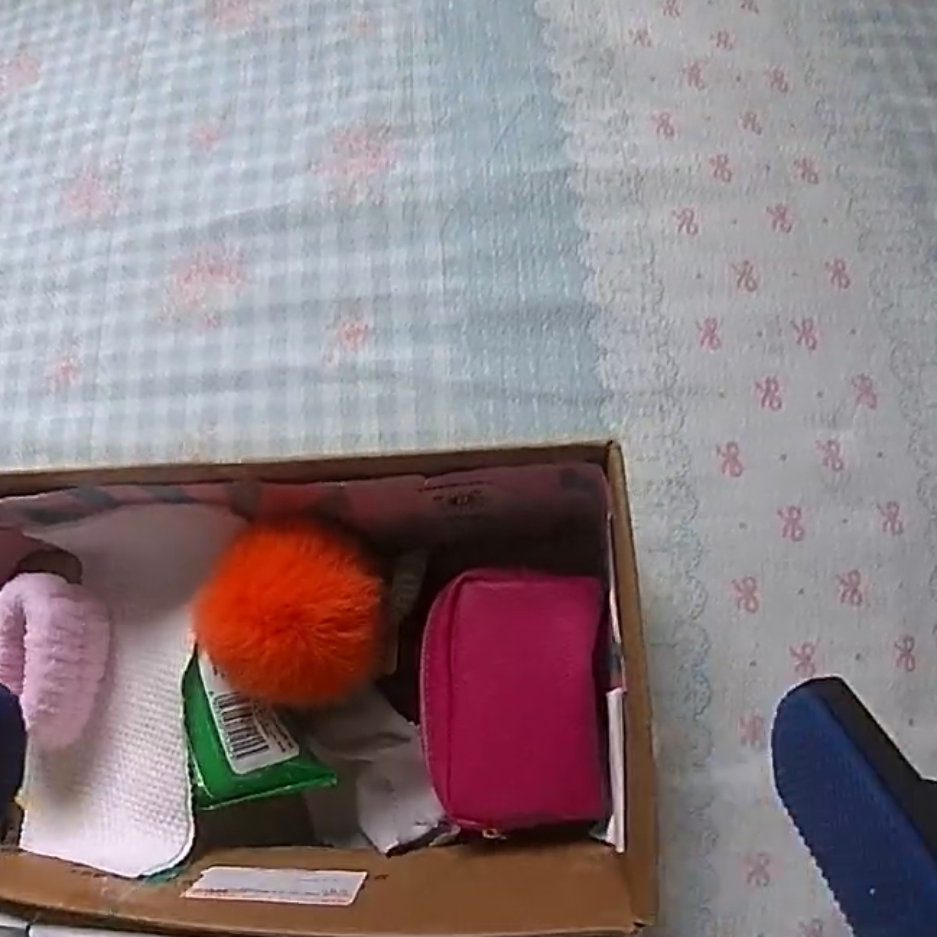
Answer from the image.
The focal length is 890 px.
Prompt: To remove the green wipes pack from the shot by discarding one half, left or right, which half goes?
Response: Left

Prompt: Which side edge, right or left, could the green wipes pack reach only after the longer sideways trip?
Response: Right

